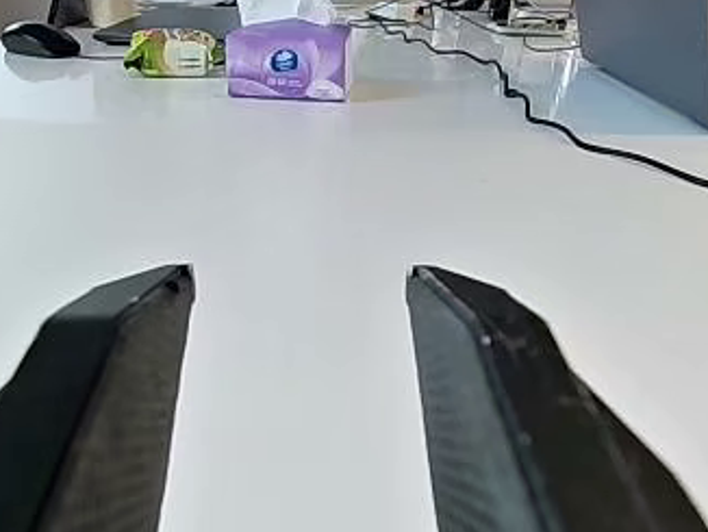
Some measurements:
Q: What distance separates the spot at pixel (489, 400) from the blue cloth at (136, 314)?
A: No blue cloth in view.
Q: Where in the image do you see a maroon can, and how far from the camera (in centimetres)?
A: Can't see any maroon can.
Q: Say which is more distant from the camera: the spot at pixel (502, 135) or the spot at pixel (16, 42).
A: The spot at pixel (16, 42).
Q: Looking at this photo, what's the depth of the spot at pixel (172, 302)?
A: About 8.7 centimeters.
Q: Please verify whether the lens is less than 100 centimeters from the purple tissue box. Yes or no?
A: Yes.
